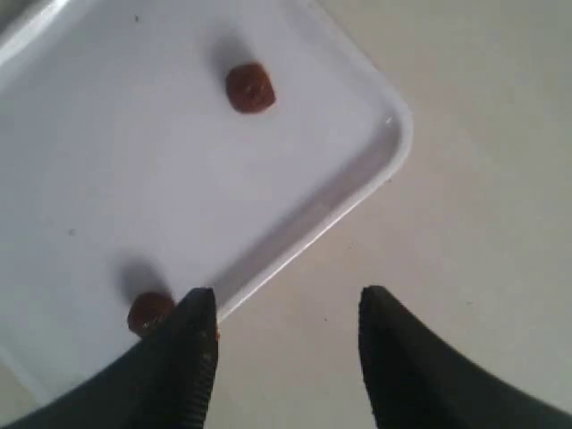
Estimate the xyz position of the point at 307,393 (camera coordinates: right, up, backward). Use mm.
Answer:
(13, -110, -248)

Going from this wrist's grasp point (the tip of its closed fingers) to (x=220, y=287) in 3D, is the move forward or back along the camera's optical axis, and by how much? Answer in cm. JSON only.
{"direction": "forward", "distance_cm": 12.4}

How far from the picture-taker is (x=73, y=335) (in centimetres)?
24.9

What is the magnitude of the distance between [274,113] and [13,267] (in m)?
0.168

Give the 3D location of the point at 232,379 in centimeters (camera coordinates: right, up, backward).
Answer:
(-2.9, -10.3, -24.9)

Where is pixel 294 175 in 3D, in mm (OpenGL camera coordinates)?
(6, 11, -240)

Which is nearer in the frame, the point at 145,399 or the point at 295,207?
the point at 145,399

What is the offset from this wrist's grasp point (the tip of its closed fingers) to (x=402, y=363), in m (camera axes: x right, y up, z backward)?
(0.021, 0.002, 0.036)

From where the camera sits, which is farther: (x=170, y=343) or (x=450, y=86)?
(x=450, y=86)

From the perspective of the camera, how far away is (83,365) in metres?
0.250

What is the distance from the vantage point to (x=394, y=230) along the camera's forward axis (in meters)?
0.240

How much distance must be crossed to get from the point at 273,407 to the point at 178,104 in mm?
177

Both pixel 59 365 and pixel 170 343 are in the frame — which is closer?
pixel 170 343

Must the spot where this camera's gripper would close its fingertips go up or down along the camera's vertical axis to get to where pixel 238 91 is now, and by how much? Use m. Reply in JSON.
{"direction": "up", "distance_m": 0.086}

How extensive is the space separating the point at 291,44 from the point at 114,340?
0.190 meters

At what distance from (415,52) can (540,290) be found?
14.6 centimetres

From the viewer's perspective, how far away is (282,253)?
239mm

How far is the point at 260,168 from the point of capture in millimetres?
240

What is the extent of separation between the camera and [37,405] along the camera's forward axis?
9.98 inches

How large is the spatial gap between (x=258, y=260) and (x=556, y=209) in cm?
16.2

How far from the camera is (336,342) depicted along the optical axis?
0.805ft

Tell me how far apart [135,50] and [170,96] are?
3.1 centimetres

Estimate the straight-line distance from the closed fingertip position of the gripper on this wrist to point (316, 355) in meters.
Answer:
0.138

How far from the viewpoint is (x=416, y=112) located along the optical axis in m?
0.237

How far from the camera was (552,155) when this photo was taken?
0.237 meters
